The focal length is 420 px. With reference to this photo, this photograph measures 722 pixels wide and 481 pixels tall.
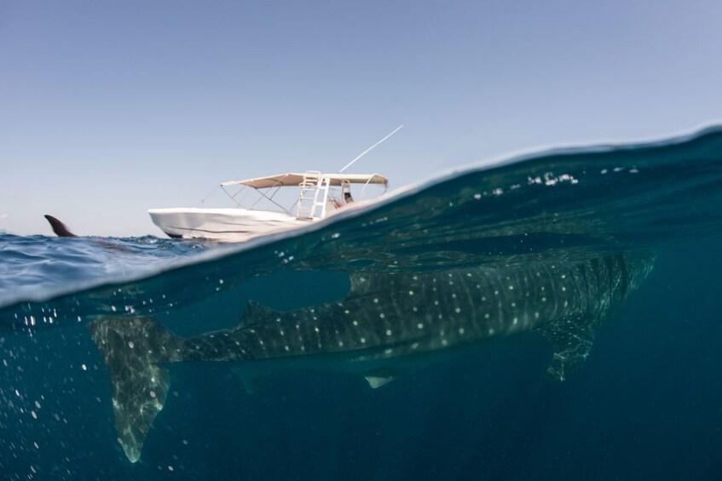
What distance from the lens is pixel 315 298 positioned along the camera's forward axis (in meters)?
33.1

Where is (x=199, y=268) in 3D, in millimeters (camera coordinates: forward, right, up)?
(10586, -4087, -710)

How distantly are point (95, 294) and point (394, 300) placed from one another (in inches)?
303

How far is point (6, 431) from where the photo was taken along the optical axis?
2417 cm

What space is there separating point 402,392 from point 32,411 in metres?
30.7

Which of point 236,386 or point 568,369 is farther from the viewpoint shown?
point 236,386

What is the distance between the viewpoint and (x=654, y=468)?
1381 cm

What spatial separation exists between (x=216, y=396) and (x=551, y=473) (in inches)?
698

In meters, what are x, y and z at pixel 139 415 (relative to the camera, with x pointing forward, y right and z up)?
(7.37, -3.89, -3.07)

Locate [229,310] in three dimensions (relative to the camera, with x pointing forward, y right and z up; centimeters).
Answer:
(2673, -837, -445)

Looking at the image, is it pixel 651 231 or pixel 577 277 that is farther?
pixel 651 231

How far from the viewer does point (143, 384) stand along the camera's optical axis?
7.52 metres

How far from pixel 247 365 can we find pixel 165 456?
1895 centimetres

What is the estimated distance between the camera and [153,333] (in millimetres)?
7664

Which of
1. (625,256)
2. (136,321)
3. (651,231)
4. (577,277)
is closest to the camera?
(136,321)

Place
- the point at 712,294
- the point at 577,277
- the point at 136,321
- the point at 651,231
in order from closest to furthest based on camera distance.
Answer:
1. the point at 136,321
2. the point at 577,277
3. the point at 651,231
4. the point at 712,294

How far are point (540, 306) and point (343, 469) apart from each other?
6444mm

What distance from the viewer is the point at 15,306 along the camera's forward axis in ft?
34.8

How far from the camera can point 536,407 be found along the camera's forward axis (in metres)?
12.7

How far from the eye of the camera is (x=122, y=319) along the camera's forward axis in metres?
7.62

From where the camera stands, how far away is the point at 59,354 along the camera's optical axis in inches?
1265

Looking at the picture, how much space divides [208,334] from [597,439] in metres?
12.7

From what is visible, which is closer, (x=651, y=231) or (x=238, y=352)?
(x=238, y=352)
